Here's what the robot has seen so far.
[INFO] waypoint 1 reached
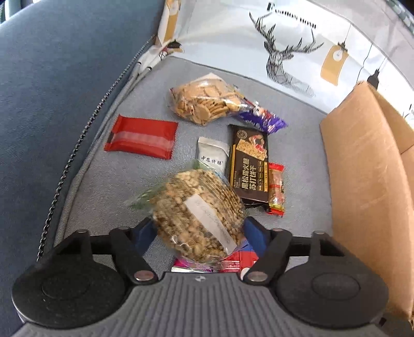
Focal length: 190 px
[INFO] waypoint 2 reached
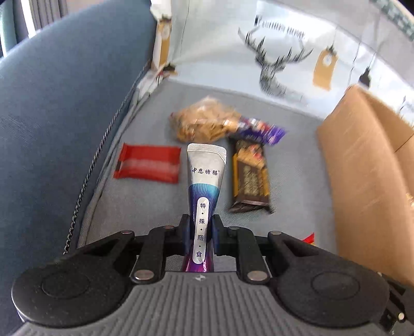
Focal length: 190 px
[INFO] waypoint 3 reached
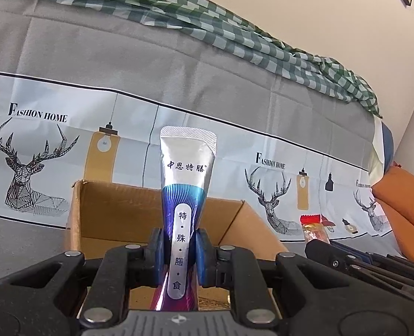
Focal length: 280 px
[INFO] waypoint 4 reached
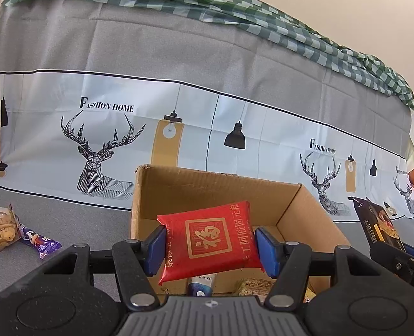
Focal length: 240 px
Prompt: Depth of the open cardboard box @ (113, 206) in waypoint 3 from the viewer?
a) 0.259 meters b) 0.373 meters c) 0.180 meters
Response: b

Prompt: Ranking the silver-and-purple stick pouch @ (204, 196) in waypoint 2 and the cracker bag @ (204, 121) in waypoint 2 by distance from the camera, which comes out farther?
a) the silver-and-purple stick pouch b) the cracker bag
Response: b

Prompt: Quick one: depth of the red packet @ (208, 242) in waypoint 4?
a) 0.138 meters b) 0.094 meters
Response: a

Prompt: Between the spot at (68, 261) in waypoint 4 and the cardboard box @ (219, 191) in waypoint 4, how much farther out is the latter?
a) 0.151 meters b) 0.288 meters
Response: b

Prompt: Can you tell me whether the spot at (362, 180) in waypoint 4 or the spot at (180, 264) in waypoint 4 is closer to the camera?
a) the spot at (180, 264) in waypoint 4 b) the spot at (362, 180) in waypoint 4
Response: a

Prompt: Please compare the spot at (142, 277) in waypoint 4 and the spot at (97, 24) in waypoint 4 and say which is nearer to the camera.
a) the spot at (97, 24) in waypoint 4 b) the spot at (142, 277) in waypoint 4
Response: b

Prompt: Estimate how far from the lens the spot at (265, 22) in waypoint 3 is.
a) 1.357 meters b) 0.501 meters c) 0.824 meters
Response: c

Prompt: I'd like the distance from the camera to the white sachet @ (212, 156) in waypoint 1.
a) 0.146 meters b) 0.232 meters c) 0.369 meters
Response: b

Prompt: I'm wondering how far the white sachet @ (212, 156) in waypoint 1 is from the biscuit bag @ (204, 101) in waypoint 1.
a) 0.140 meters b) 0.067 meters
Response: b

